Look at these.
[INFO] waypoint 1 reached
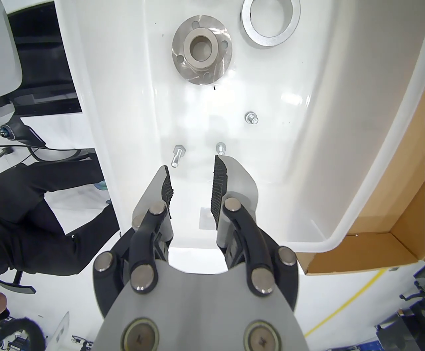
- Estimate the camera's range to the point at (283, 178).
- Approximately 21.8 centimeters
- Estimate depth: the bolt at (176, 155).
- Approximately 20.4 centimeters
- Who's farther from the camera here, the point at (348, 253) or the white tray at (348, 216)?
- The point at (348, 253)
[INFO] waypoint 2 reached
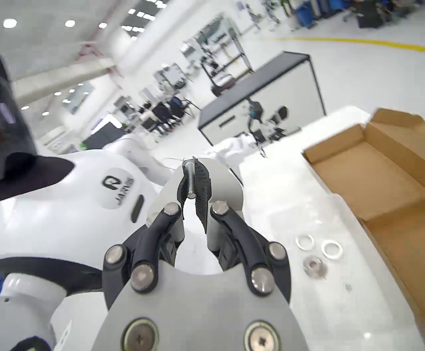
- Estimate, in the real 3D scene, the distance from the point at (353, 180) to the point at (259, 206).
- Approximately 32.4 centimeters
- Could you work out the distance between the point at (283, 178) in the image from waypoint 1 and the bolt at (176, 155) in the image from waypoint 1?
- Approximately 15.0 centimeters
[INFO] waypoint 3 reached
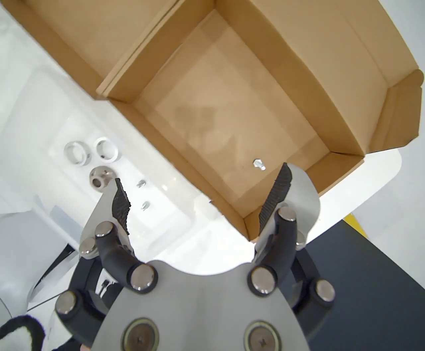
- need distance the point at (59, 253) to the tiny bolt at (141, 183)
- Approximately 32.9 centimeters
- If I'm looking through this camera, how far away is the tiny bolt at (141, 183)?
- Approximately 31.7 centimeters
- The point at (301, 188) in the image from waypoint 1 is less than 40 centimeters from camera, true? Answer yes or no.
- Yes
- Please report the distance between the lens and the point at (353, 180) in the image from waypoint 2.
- Approximately 48.1 centimeters
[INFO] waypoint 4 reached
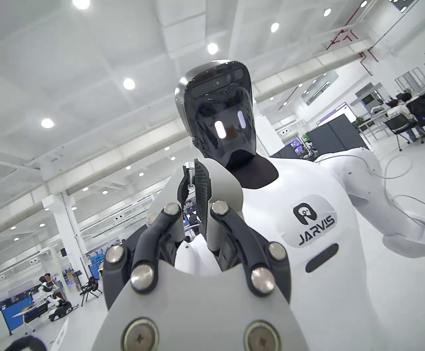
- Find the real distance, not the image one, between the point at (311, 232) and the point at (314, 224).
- Approximately 1.4 centimeters
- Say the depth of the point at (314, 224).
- Approximately 23.8 centimeters
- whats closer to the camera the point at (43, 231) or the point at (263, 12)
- The point at (263, 12)
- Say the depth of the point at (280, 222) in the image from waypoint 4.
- Approximately 24.9 centimeters
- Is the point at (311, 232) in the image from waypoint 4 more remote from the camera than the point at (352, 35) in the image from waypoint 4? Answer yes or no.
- No
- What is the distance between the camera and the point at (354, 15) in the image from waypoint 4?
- Approximately 454.5 centimeters
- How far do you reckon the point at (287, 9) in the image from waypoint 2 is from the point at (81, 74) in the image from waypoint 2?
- Approximately 650.1 centimeters
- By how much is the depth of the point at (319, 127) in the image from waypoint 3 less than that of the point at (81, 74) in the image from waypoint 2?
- 498.6 centimeters
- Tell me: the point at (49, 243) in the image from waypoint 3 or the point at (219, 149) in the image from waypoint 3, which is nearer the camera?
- The point at (219, 149) in the image from waypoint 3
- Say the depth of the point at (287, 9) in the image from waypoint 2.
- Approximately 364.7 centimeters
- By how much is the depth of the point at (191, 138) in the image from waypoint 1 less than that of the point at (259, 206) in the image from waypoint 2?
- 44.5 centimeters
